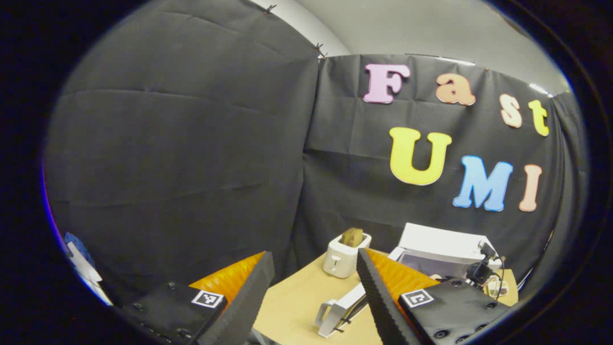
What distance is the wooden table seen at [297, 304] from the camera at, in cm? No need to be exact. around 48 cm
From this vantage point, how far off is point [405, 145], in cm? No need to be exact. around 91 cm
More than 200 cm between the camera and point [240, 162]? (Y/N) N
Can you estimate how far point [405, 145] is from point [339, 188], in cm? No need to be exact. around 48 cm
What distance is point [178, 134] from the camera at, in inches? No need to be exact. around 21 in
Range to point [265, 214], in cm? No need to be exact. around 95 cm
